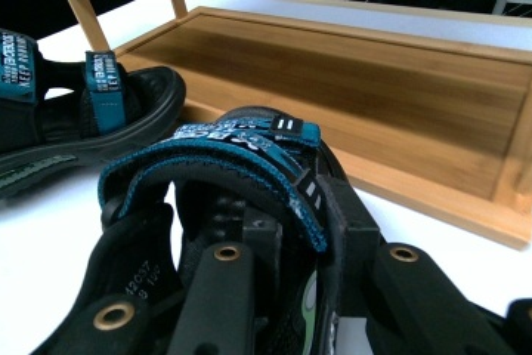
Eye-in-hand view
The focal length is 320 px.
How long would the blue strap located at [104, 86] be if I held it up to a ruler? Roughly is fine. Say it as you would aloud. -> six centimetres
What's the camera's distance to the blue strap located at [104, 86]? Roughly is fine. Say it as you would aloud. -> twenty-two centimetres
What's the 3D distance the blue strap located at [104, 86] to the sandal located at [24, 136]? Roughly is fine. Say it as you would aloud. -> six centimetres
